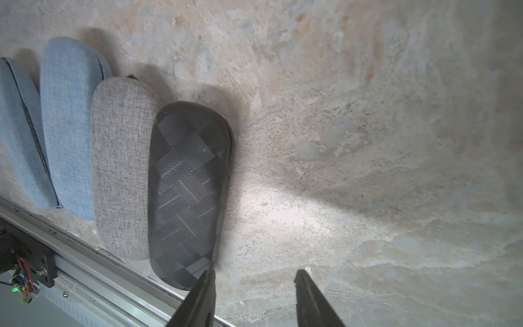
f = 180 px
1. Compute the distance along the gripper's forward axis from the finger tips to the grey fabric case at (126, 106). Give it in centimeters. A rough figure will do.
About 8 centimeters, forward only.
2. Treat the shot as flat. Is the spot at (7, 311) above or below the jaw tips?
The spot at (7, 311) appears below the jaw tips in the shot.
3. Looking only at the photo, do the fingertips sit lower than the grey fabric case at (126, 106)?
Yes.
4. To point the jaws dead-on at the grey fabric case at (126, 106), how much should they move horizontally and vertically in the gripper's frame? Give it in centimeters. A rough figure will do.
You'd move 10 centimeters left and 7 centimeters up.
